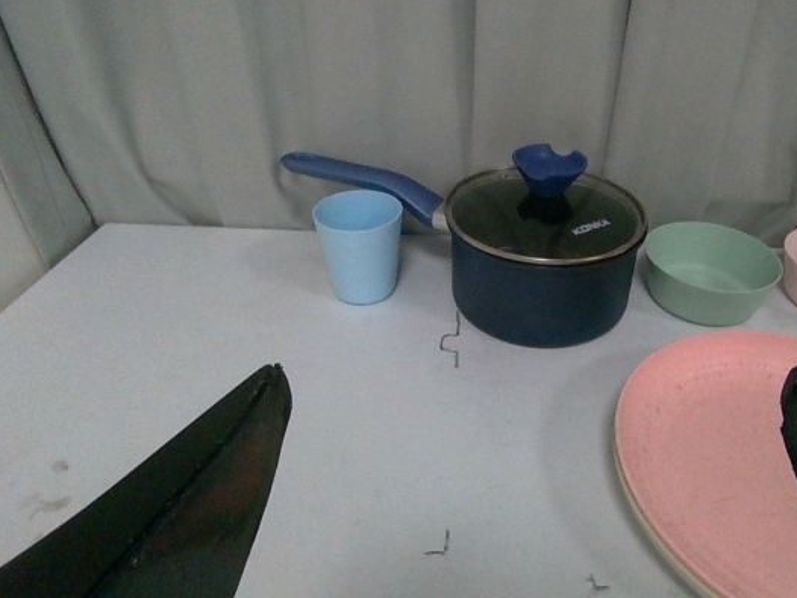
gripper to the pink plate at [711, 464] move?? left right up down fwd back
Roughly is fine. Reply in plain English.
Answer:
That's 15 centimeters right, 25 centimeters down and 19 centimeters forward.
